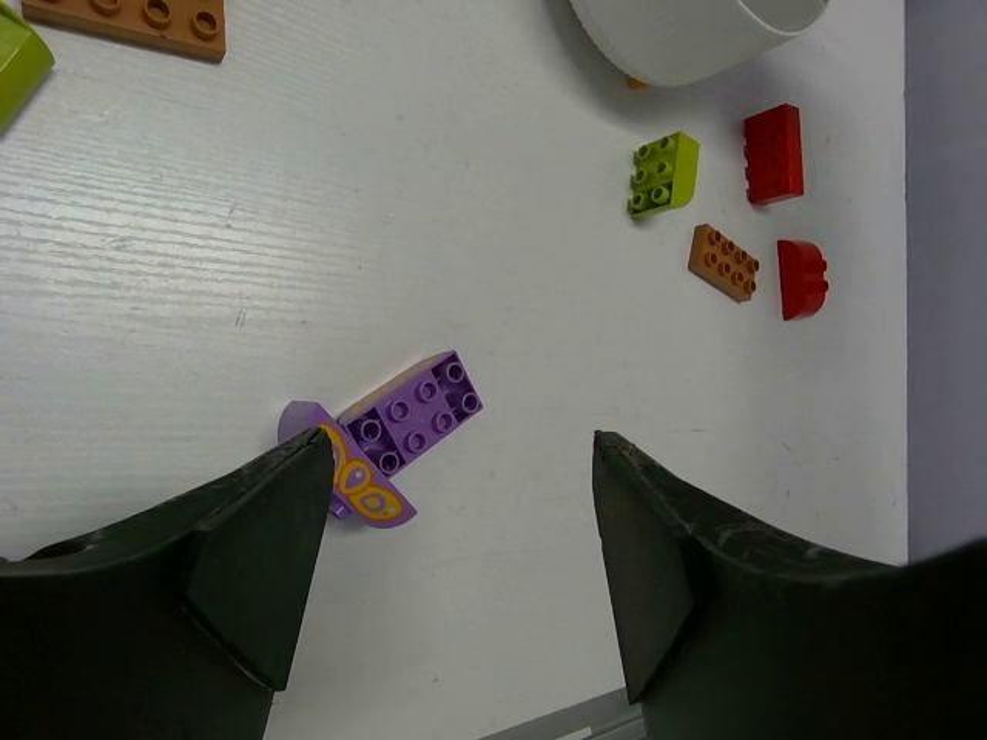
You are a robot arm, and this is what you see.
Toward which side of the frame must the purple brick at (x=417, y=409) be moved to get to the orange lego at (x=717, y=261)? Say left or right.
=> right
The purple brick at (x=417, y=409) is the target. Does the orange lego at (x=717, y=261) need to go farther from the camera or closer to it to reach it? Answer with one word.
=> closer
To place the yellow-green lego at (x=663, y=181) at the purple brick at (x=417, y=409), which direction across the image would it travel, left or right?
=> left
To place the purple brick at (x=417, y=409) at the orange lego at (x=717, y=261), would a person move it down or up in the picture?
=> up
